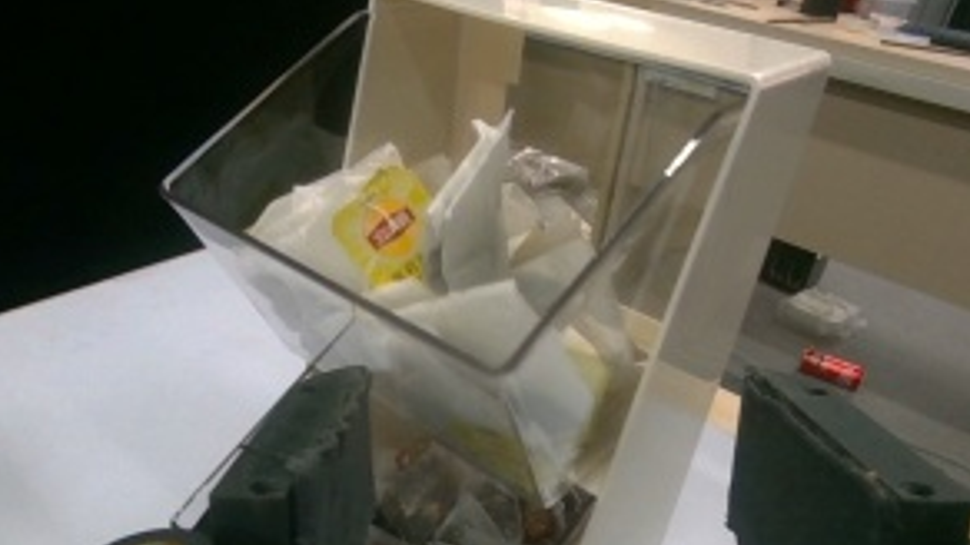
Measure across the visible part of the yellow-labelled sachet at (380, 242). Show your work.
Physical size ≈ 3.1 cm
Endpoints: (380, 171), (380, 284)
Apparent size = 284 - 171 = 113 px
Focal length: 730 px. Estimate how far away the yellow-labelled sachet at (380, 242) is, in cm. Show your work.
Depth = focal length · physical size / apparent size = 730 · 3.1 / 113 = 20.0 cm
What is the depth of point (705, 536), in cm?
38.8
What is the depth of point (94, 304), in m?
0.51
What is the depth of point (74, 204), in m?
1.01
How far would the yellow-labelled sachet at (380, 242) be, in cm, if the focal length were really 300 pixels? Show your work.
Depth = focal length · physical size / apparent size = 300 · 3.1 / 113 = 8.2 cm
